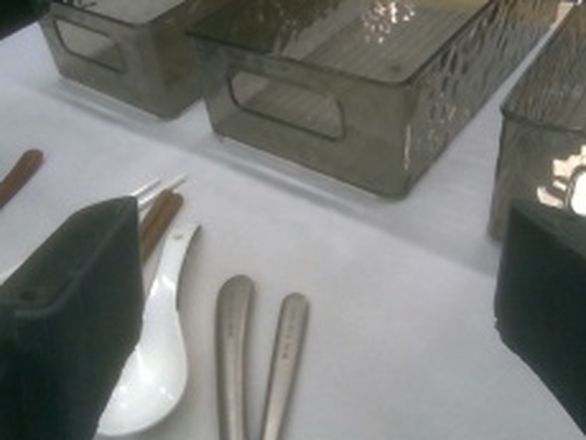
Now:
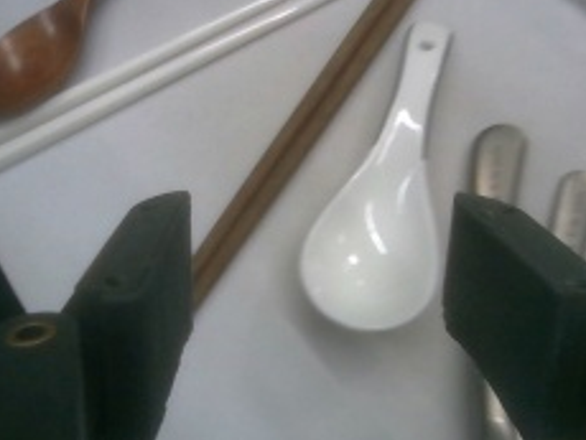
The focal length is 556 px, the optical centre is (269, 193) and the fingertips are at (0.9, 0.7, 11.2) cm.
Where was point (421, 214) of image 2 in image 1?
[175, 346]
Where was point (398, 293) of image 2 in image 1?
[154, 402]
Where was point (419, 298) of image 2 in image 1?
[172, 400]
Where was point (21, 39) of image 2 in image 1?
out of view
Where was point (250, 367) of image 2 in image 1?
out of view
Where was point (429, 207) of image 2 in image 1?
[182, 340]
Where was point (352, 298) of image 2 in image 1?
[120, 417]
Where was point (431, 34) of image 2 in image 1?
[182, 229]
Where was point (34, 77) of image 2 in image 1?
out of view
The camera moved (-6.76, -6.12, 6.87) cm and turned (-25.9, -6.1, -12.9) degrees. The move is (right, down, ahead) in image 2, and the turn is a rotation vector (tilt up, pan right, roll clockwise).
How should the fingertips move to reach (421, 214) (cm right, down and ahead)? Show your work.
Match in image 1: (175, 346)
Lens distortion: small
Without the rotation = (175, 346) rotated by (25.9, 6.1, 12.9) degrees = (234, 74)
Disparity in x = 234 - 421 = -187 px
Pixels from centre = 234 - 269 = -35 px
Depth = (focal length * move right - pixels from centre * move ahead) / disparity = (556 * (-6.76) - (-35) * 6.87) / (-187) = (-3758.56 - (-240.45)) / (-187) = -3518.11 / (-187) = 18.8 cm
Right of the camera = (x - centre x) * depth / focal length = (421 - 269) * 18.8 / 556 = 5.1 cm
Down from the camera = (y - centre y) * depth / focal length = (214 - 193) * 18.8 / 556 = 0.7 cm
From the fingertips = (right, down, depth) - fingertips = (5.1, 0.7, 18.8) - (0.9, 0.7, 11.2) = (4.2, 0.0, 7.6) cm
Would closing now pinch that exact spot? no
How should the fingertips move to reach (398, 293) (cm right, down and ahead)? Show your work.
Match in image 1: (154, 402)
Lens distortion: small
Without the rotation = (154, 402) rotated by (25.9, 6.1, 12.9) degrees = (206, 120)
Disparity in x = 206 - 398 = -192 px
Pixels from centre = 206 - 269 = -63 px
Depth = (focal length * move right - pixels from centre * move ahead) / disparity = (556 * (-6.76) - (-63) * 6.87) / (-192) = (-3758.56 - (-432.81)) / (-192) = -3325.75 / (-192) = 17.3 cm
Right of the camera = (x - centre x) * depth / focal length = (398 - 269) * 17.3 / 556 = 4.0 cm
Down from the camera = (y - centre y) * depth / focal length = (293 - 193) * 17.3 / 556 = 3.1 cm
From the fingertips = (right, down, depth) - fingertips = (4.0, 3.1, 17.3) - (0.9, 0.7, 11.2) = (3.1, 2.4, 6.1) cm
Would closing now pinch that exact spot? no
